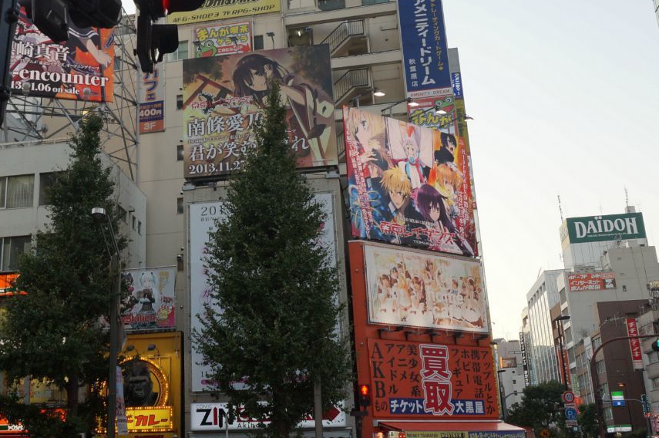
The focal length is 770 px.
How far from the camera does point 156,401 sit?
3456 centimetres

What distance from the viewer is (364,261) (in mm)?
37369

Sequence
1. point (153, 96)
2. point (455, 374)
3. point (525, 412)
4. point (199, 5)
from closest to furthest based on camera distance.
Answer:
point (199, 5) → point (455, 374) → point (153, 96) → point (525, 412)

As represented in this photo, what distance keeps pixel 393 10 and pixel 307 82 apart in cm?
2075

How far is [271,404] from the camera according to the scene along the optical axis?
80.0ft

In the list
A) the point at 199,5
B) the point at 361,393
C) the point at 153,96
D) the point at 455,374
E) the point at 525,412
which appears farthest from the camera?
the point at 525,412

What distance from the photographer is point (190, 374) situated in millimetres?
34419

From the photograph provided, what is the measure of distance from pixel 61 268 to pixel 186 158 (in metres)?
12.9

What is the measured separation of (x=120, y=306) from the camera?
2849 cm

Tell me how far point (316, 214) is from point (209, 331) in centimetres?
555

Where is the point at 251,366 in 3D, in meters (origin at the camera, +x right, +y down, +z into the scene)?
(-2.42, 4.54, 23.89)

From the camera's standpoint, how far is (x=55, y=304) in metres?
25.9

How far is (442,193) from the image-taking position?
42.1 metres

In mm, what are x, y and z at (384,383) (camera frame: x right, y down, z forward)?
(2401, 7498, 36356)

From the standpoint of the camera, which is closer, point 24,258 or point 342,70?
point 24,258

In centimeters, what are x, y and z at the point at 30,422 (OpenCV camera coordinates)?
(-1009, 693, 2526)

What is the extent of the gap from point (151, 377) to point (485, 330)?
17377 millimetres

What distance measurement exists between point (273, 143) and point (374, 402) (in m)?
14.0

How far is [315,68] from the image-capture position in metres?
39.5

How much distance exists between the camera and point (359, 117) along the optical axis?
39233mm

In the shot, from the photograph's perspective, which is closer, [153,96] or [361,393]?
[361,393]

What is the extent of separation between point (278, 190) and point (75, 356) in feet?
29.2

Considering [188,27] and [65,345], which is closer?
[65,345]
